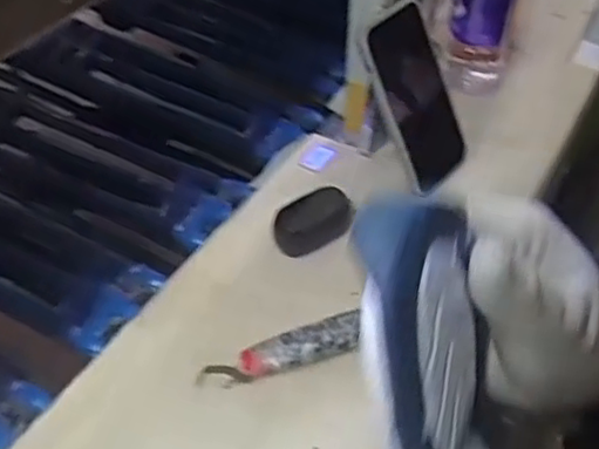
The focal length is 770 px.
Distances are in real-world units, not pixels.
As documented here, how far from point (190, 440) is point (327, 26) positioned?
563 millimetres

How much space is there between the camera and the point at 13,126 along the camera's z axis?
911 mm

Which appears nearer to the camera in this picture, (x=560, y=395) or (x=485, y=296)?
(x=485, y=296)

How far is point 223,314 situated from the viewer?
0.604m

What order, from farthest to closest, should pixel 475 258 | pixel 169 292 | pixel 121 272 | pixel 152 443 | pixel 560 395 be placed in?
pixel 121 272 > pixel 169 292 > pixel 152 443 > pixel 560 395 > pixel 475 258

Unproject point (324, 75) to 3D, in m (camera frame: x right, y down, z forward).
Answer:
(0.031, -0.183, 0.942)

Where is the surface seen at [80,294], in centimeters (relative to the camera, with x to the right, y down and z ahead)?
(-19.2, 6.1, 70.9)

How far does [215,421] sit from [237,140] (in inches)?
15.35

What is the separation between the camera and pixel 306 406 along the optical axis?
54.2 centimetres

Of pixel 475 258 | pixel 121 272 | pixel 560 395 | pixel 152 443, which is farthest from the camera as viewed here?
pixel 121 272

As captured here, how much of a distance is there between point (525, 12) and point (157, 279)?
501 mm

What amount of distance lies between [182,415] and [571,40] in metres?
0.637

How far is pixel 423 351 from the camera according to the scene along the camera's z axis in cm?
26.7

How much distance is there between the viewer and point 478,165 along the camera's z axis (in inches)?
28.11

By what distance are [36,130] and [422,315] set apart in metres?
0.770

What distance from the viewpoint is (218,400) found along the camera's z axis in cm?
55.1

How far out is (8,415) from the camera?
62.3cm

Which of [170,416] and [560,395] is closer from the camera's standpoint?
[560,395]

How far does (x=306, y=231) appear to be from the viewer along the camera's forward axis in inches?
24.79

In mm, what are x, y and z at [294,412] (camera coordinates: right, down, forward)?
(-2, 128, 539)

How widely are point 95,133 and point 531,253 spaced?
64.3 cm

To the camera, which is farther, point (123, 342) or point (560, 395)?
point (123, 342)

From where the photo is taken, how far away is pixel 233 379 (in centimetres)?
55.9
